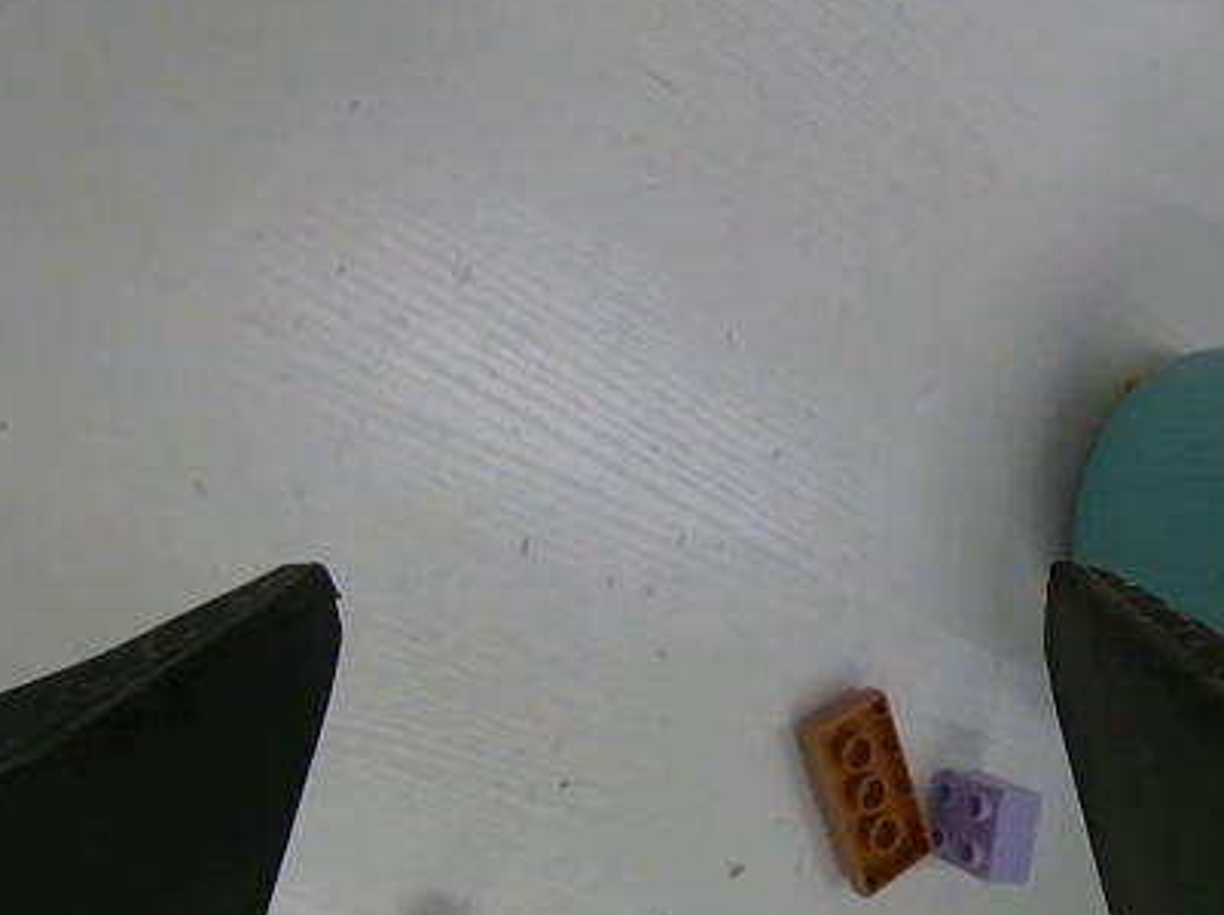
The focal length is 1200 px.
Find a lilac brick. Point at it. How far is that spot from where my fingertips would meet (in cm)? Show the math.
Where the fingertips would meet: pixel (681, 590), depth: about 14.9 cm
Lilac brick: pixel (987, 815), depth: about 40.8 cm
Ahead = object depth - fingertip depth = 40.8 - 14.9 = 25.9 cm
Right of the fingertips: about 9.4 cm
Down from the fingertips: about 10.6 cm
Distance = sqrt(ahead^2 + right^2 + down^2) = sqrt(25.9^2 + 9.4^2 + 10.6^2) = 29.5 cm
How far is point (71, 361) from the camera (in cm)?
29.0
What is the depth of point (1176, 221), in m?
0.485
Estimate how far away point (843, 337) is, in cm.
40.4
